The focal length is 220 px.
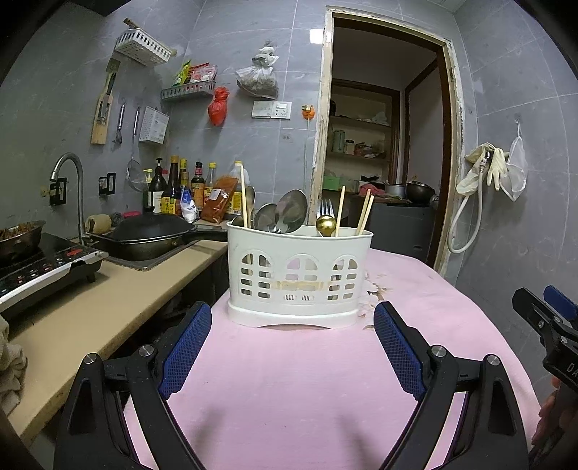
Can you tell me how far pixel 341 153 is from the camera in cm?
203.8

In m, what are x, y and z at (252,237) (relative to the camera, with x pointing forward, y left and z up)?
(0.248, 0.043, 0.008)

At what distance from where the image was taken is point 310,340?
0.249m

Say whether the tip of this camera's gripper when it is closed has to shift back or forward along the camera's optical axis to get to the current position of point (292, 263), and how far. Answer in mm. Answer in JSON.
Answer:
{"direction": "forward", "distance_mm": 122}

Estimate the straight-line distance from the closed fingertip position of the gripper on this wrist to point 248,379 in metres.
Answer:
0.113

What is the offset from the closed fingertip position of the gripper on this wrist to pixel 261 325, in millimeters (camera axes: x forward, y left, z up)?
(140, 38, -69)

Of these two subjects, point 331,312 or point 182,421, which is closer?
point 182,421

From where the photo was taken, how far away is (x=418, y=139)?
1.519 meters

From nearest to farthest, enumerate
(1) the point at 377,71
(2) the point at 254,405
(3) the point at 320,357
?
1. (2) the point at 254,405
2. (3) the point at 320,357
3. (1) the point at 377,71

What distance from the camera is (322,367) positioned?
20.4 cm

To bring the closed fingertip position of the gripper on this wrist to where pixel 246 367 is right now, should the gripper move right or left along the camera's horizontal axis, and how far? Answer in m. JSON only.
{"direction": "left", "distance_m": 0.044}

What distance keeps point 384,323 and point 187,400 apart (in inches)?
6.70

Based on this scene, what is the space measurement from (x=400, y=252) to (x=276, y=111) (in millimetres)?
1118

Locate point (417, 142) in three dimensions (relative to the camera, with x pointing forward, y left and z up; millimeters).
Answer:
(1559, -1099, 884)

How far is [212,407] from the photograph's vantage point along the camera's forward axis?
0.140 meters

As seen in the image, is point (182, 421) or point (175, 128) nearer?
point (182, 421)

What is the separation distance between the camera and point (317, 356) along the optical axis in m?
0.222

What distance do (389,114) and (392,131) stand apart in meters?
0.208

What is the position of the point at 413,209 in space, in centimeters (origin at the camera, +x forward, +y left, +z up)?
(126.5, -79.0, 22.2)

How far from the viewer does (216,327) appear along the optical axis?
0.255 meters

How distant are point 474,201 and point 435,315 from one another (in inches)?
35.59

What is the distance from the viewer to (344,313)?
0.924 feet

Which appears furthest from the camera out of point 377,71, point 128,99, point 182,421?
point 377,71

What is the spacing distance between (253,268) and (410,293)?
317mm

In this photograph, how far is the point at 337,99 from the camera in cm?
194.0

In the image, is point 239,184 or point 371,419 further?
point 239,184

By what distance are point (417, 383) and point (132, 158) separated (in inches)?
40.87
